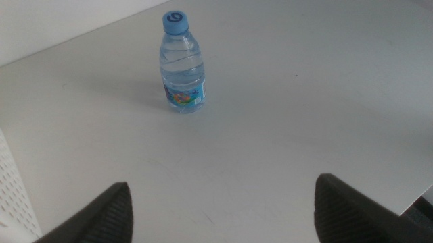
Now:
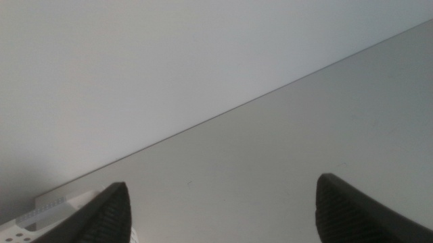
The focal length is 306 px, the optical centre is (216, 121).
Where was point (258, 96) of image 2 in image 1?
[133, 13]
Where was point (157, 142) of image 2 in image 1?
[24, 57]
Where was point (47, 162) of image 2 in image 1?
out of view
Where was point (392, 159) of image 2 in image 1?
[247, 50]
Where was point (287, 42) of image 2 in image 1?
out of view
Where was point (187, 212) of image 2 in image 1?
[56, 109]
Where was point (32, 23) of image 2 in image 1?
out of view
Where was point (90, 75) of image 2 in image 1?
out of view
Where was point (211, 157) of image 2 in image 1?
[83, 65]
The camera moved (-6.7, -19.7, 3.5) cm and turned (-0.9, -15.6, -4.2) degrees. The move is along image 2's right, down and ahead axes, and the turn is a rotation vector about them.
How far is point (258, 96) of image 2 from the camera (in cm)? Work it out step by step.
Same point in image 1: (133, 13)
Lens distortion: small
With the camera's turn undone = (133, 13) rotated by (0.9, 15.6, 4.2) degrees = (226, 8)
Parallax in y = 8 - 96 = -88 px
Pixels from centre = 8 - 121 = -113 px
Depth = (focal length * move down - pixels from centre * move ahead) / parallax = (306 * (-19.7) - (-113) * 3.5) / (-88) = (-6028.2 - (-395.5)) / (-88) = -5632.7 / (-88) = 64.0 cm
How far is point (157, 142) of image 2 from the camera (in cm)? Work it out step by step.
Same point in image 1: (24, 57)
Lens distortion: small
With the camera's turn undone = (24, 57) rotated by (0.9, 15.6, 4.2) degrees = (129, 50)
Parallax in y = 50 - 142 = -92 px
Pixels from centre = 50 - 121 = -71 px
Depth = (focal length * move down - pixels from centre * move ahead) / parallax = (306 * (-19.7) - (-71) * 3.5) / (-92) = (-6028.2 - (-248.5)) / (-92) = -5779.7 / (-92) = 62.8 cm
